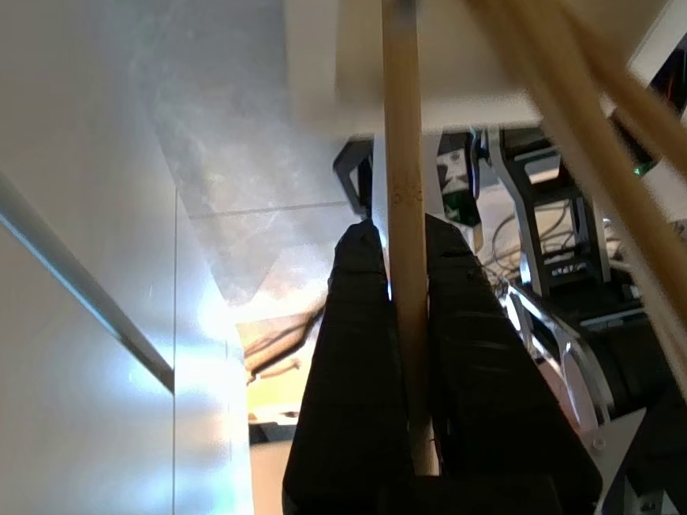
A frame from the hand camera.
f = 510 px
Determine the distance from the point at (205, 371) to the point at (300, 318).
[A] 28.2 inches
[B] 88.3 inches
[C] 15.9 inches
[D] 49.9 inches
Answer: A
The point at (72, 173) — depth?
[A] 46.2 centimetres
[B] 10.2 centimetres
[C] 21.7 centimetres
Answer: A
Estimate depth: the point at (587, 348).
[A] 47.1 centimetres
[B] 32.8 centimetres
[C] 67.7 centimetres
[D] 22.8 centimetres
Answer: A
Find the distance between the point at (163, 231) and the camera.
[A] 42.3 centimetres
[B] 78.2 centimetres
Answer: B
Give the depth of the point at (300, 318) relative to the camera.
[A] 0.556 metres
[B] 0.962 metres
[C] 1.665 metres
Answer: C
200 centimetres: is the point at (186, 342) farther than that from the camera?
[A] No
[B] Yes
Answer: A
